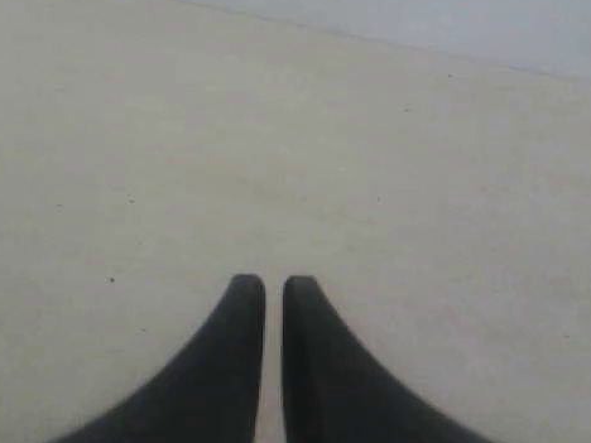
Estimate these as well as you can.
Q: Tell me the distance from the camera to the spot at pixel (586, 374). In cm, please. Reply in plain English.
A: About 32.8 centimeters from the camera.
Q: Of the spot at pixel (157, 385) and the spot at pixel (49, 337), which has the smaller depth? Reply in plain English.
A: The spot at pixel (157, 385) is nearer the lens.
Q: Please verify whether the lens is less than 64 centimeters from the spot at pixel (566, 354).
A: yep
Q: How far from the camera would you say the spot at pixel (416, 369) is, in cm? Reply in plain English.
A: Roughly 31.4 centimeters from the viewpoint.
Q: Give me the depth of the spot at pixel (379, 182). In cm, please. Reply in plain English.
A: It's roughly 42.9 centimeters from the lens.
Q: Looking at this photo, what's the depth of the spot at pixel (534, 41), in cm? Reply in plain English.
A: It's 57.4 centimeters away.
